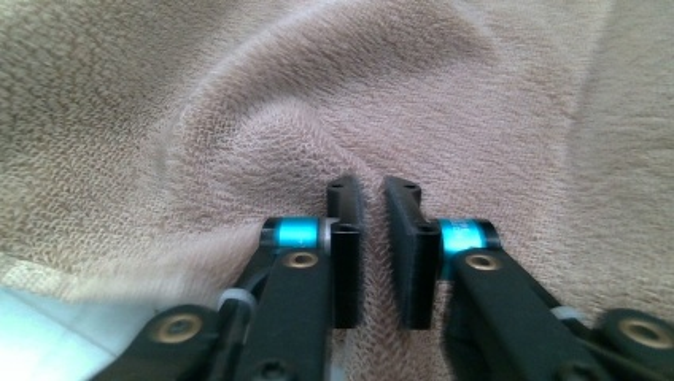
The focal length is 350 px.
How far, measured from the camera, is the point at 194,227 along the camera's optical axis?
0.101 metres

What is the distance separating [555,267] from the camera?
0.110 m

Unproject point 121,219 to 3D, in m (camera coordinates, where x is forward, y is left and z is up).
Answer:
(0.102, 0.064, -0.009)

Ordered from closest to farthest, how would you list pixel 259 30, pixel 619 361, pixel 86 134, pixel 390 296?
pixel 619 361 → pixel 390 296 → pixel 86 134 → pixel 259 30

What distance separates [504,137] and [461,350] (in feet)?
0.304

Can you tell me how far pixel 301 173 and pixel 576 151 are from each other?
113 millimetres

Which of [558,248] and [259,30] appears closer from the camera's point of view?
[558,248]

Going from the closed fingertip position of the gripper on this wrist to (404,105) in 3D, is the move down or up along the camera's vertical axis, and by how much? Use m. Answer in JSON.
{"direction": "up", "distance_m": 0.040}

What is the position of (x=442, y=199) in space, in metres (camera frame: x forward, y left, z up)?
(0.117, -0.036, -0.003)

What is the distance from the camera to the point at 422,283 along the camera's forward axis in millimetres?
79

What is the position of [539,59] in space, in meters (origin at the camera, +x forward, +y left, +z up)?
(0.160, -0.096, 0.061)

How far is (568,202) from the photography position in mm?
123

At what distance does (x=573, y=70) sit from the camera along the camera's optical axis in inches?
6.36

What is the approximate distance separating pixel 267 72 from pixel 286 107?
0.015m

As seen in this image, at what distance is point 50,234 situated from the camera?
97mm

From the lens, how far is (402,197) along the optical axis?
9.2cm

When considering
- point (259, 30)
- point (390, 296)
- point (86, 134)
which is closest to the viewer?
point (390, 296)

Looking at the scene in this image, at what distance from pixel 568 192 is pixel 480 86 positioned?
2.17 inches

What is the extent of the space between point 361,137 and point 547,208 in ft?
0.231

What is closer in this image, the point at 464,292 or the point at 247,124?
the point at 464,292

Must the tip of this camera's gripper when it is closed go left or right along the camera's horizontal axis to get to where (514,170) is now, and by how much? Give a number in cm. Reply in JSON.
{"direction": "right", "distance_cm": 5.5}

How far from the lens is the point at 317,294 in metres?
0.061

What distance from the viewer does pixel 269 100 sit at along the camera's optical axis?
0.125 metres

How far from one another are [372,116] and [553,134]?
76 mm

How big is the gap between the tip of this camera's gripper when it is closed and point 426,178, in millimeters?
25

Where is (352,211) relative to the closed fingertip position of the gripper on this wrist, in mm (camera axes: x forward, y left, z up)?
(-29, 7, 1)

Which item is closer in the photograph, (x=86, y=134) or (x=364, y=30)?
(x=86, y=134)
